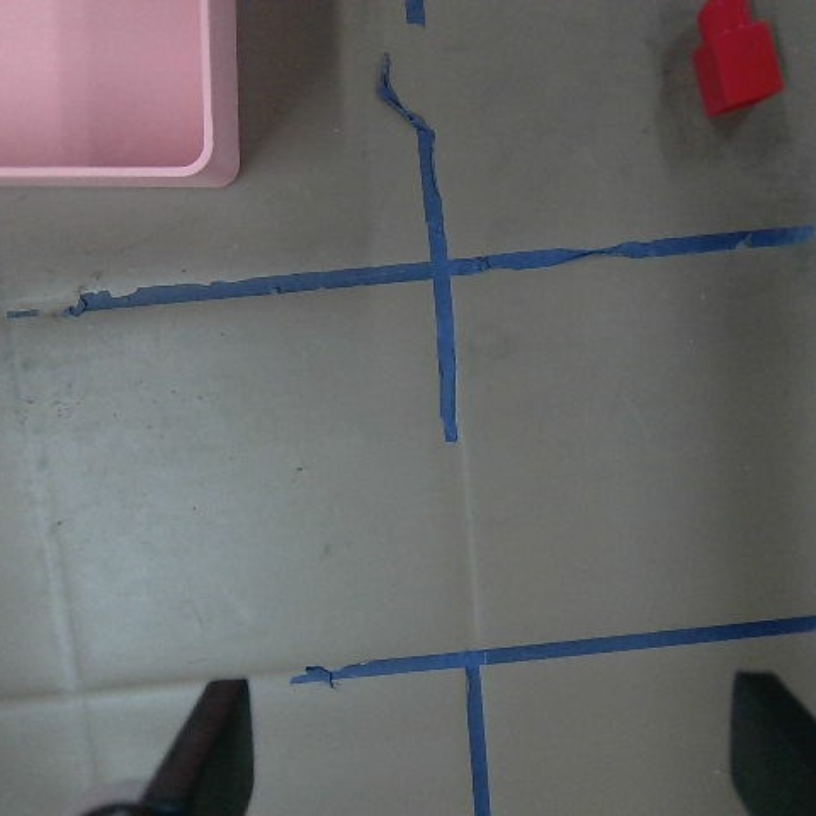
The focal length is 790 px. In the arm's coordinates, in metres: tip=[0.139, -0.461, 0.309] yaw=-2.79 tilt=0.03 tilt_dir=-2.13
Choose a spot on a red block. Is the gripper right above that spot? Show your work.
Red block: at (736, 60)
Going straight down, the gripper lands at: (440, 464)
Offset right in the picture ≈ 0.161 m
Offset up in the picture ≈ 0.220 m
Picture right, in the arm's axes = (cos(yaw), sin(yaw)) = (cos(-2.79), sin(-2.79)) = (-0.939, -0.344)
Picture up, in the arm's axes = (-sin(yaw), cos(yaw)) = (0.344, -0.939)
Move = offset right · picture right + offset up · picture up = 0.161 · (-0.939, -0.344) + 0.220 · (0.344, -0.939) = (-0.075, -0.262) m
Goal = tip + move = (0.139, -0.461) + (-0.075, -0.262) = (0.064, -0.723) m
Distance to move = √((-0.075)² + (-0.262)²) = 0.273 m
Lined up (within 0.02 m)? 0.273 ≥ 0.02, so no
